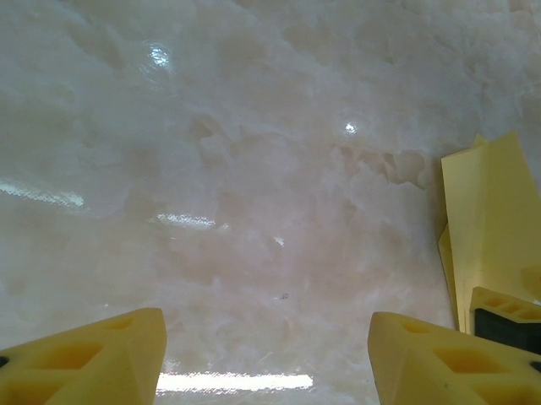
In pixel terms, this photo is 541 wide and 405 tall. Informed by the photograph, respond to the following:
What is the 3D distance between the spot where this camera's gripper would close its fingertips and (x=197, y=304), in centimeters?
9.8

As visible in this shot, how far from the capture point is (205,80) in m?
0.181

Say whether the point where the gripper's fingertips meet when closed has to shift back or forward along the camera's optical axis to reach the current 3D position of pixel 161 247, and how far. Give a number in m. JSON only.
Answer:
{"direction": "forward", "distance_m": 0.081}

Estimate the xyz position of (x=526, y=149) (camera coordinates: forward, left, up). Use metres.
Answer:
(0.296, -0.235, 0.050)

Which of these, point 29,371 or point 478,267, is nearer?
point 29,371

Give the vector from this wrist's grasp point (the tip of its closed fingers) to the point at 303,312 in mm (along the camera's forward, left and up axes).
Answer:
(115, -23, -33)

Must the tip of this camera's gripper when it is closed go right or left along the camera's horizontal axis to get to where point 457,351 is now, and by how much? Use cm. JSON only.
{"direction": "right", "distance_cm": 4.1}

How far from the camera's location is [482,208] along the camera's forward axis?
0.856ft

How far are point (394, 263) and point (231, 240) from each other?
12.3 centimetres

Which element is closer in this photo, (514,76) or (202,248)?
(202,248)

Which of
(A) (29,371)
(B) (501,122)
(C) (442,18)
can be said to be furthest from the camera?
(B) (501,122)

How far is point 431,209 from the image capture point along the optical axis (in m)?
0.250

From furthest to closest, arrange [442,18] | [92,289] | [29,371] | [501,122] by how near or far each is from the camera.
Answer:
[501,122], [442,18], [92,289], [29,371]

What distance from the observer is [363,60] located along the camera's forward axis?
0.223 meters

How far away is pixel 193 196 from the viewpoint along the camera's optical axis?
0.180 meters

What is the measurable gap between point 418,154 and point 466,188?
0.053 metres

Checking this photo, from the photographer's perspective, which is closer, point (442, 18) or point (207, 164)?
point (207, 164)

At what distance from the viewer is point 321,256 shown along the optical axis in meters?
0.213

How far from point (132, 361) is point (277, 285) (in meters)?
0.133

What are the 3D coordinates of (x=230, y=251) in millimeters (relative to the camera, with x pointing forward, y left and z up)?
(189, 20, -26)

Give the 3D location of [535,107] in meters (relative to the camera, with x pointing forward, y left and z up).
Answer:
(0.300, -0.246, 0.089)

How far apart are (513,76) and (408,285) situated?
20.9cm

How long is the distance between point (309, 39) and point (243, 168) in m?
0.093

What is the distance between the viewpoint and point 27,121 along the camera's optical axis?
15.0 cm

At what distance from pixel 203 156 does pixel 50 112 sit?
2.92 inches

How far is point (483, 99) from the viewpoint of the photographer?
0.272m

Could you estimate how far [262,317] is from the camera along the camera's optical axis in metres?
0.198
